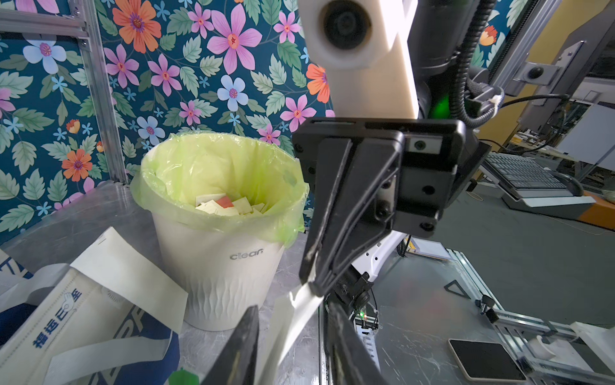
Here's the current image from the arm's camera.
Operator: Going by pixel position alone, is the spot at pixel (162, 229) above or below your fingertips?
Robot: above
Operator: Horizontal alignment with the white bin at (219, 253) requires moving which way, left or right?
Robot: left
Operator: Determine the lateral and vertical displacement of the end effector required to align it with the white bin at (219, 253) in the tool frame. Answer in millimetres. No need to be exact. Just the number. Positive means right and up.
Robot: [-108, -118]
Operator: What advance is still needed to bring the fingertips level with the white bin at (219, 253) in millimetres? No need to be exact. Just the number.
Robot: 171
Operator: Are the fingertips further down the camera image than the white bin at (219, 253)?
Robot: yes
